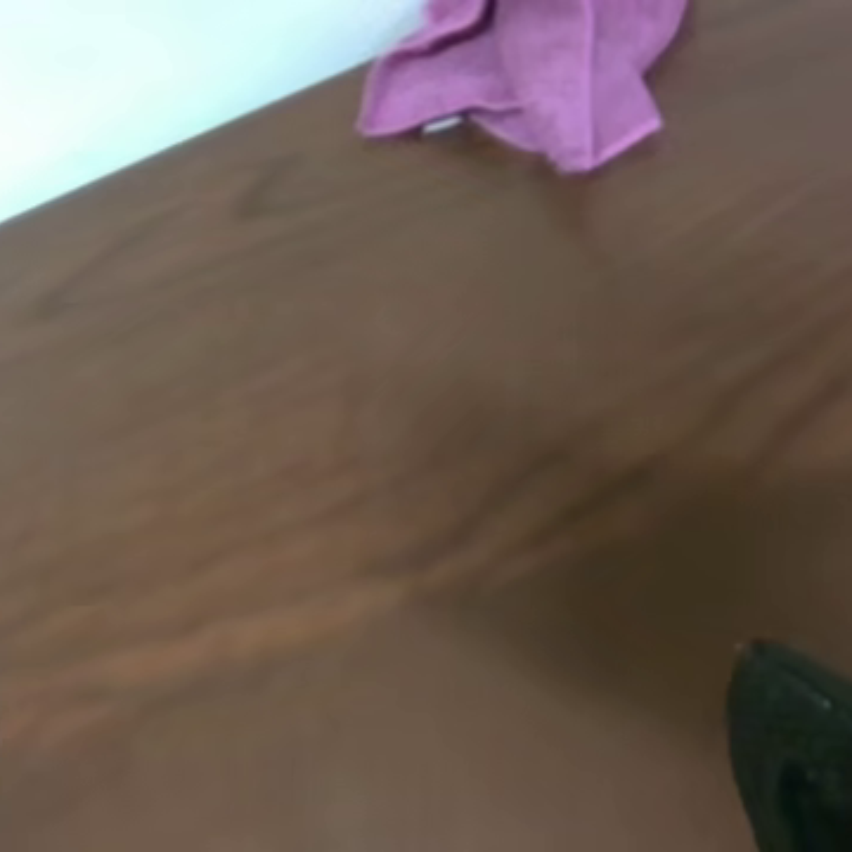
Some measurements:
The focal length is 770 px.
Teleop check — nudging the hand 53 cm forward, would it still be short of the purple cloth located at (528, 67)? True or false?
False.
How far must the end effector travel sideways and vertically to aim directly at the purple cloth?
Right 8.6 cm, up 7.4 cm.
